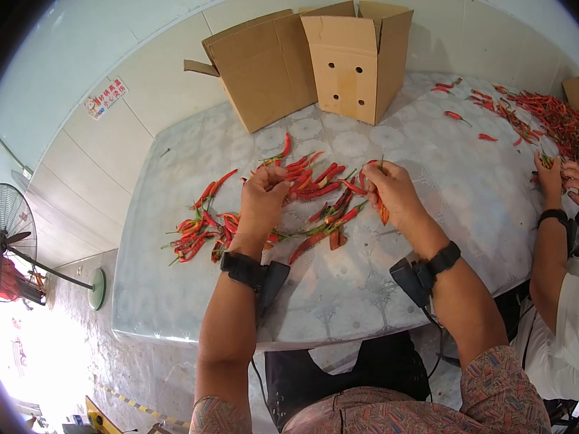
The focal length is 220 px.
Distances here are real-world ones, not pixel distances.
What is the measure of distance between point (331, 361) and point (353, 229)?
807 millimetres

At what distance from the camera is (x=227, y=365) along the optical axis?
239 millimetres

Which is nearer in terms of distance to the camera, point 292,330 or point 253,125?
point 292,330

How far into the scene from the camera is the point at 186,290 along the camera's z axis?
0.374 metres

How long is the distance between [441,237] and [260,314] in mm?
284

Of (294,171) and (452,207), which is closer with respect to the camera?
(452,207)

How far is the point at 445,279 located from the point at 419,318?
75 millimetres

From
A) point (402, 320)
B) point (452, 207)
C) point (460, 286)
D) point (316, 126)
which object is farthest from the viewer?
point (316, 126)

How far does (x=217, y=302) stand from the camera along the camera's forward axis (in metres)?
0.276

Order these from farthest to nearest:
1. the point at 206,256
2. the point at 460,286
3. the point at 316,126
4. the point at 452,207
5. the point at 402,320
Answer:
the point at 316,126 > the point at 206,256 > the point at 452,207 > the point at 402,320 > the point at 460,286

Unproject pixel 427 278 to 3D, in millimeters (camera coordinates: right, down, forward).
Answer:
(176, 78, 236)

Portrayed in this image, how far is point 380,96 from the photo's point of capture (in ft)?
1.281

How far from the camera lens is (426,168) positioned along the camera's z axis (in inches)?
14.45

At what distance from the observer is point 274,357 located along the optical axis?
0.485 m

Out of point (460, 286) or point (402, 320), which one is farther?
point (402, 320)

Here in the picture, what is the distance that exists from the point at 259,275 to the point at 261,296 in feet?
0.107

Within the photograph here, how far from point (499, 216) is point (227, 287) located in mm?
484

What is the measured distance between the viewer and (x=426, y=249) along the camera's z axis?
0.251 meters

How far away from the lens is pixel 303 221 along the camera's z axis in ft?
1.240

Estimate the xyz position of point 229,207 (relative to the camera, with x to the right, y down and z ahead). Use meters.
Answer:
(-0.121, -0.020, 0.441)

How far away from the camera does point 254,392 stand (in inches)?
33.30

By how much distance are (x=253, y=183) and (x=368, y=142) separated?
26.7 cm

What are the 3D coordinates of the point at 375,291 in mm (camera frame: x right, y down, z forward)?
(125, 109, 297)
